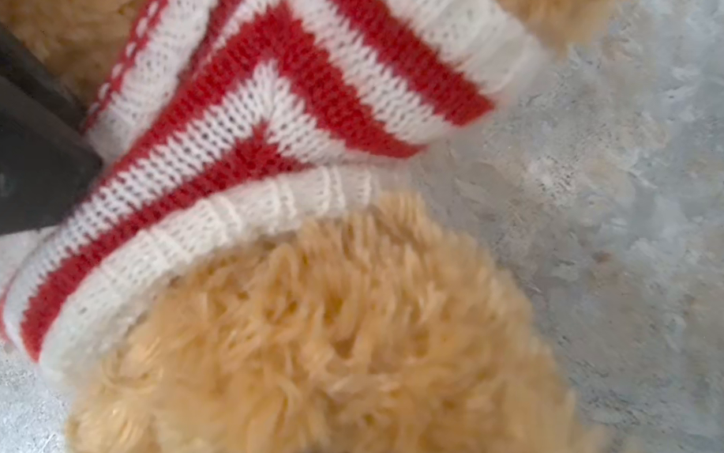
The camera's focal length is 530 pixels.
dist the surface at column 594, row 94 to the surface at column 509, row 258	2.8 inches
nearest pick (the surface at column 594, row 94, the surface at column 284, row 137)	the surface at column 284, row 137
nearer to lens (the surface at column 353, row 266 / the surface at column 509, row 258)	the surface at column 353, row 266
